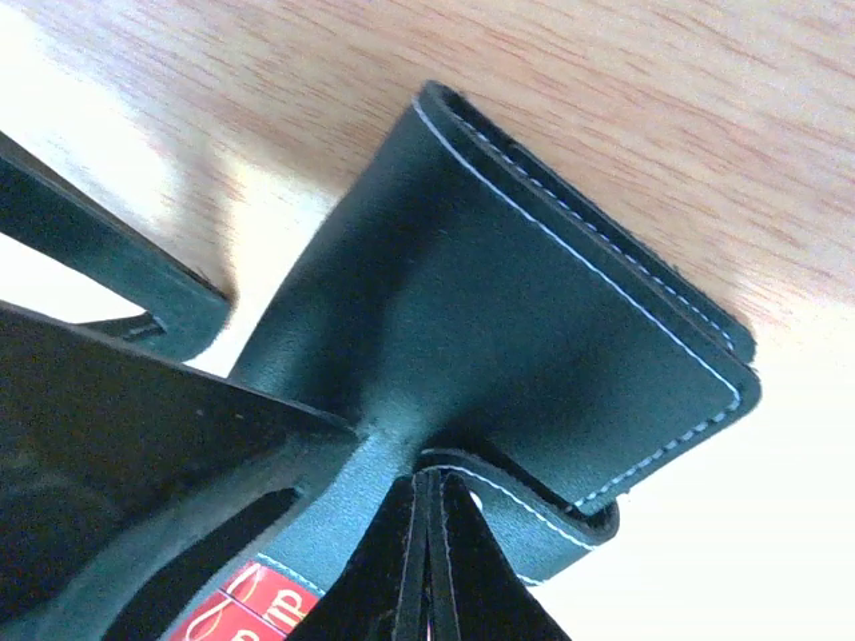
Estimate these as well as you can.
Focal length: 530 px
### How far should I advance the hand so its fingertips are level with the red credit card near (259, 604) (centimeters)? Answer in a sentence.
To be level with the red credit card near (259, 604), the gripper must still advance 3.7cm.

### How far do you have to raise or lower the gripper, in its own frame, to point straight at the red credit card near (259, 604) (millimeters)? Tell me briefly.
Go 81mm down.

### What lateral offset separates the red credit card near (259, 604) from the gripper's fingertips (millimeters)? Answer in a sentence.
In the left-right direction, the red credit card near (259, 604) is displaced from the claw by 53mm left.

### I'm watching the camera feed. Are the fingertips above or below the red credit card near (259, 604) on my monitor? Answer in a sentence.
The fingertips appear above the red credit card near (259, 604) in the image.

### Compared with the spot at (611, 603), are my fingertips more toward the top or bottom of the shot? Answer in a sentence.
The fingertips are nearer the top of the shot than the spot at (611, 603).

